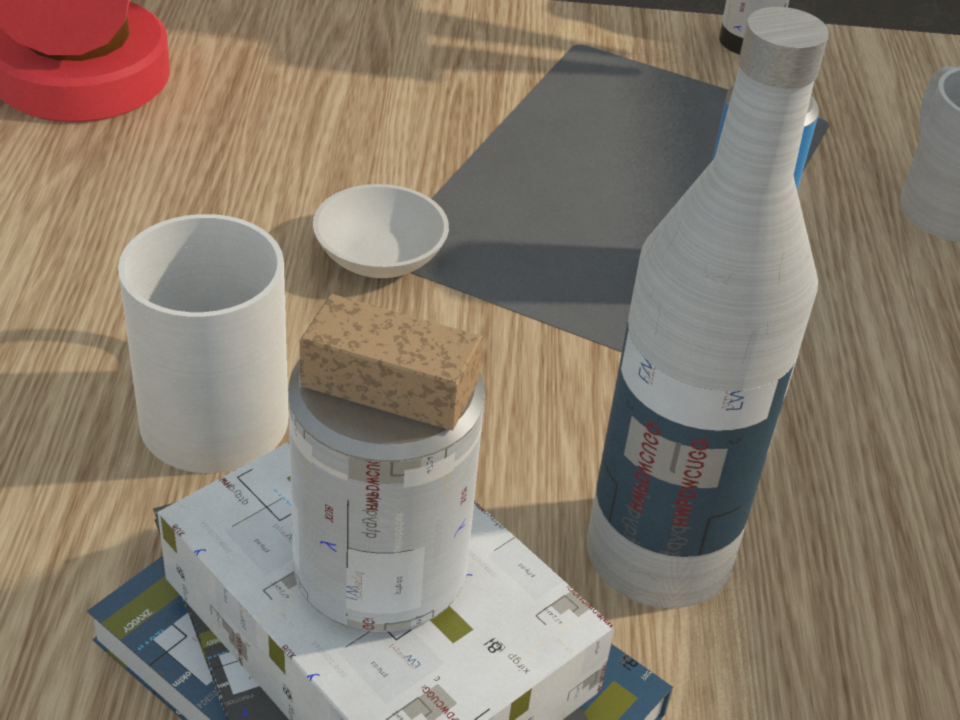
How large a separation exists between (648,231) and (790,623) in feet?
1.04

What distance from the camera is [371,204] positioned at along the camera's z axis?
0.90 meters

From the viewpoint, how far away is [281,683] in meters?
0.58

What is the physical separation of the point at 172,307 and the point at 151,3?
17.05 inches

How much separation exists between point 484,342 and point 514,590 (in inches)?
10.19

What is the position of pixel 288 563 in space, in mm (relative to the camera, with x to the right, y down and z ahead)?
(-82, 87, 597)

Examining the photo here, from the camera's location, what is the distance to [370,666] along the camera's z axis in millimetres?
562

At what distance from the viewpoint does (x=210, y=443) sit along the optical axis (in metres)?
0.72

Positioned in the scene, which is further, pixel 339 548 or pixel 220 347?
pixel 220 347

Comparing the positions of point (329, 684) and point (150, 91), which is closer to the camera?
point (329, 684)

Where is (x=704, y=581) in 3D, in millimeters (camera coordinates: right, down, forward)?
(110, 108, 686)

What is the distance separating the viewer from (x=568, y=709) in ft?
1.98

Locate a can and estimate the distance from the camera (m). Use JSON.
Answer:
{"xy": [379, 508], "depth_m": 0.518}

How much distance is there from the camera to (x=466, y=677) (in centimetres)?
56.1

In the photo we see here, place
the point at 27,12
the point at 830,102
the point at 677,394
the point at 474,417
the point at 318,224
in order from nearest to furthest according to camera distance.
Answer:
the point at 474,417, the point at 677,394, the point at 318,224, the point at 27,12, the point at 830,102

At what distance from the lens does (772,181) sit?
548 millimetres

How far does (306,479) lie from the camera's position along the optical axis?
0.53 metres

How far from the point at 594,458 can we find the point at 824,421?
140 mm
